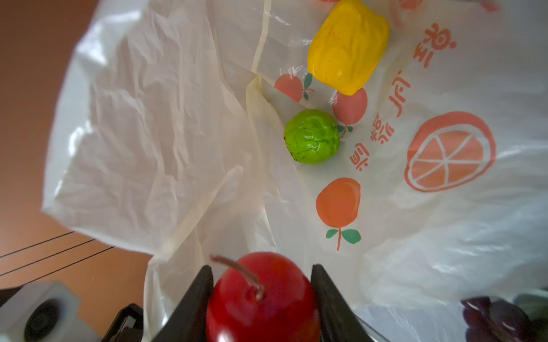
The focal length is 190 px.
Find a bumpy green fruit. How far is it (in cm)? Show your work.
Location: (311, 134)
Edge pixels: (285, 142), (338, 130)
Apparent size = sqrt((338 - 285)^2 + (142 - 130)^2) = 54 px
Physical size: about 6.7 cm
Depth = focal length * physical size / apparent size = 190 * 6.7 / 54 = 23.6 cm
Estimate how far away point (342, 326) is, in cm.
6.2
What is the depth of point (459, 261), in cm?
11.5
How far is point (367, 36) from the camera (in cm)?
16.9
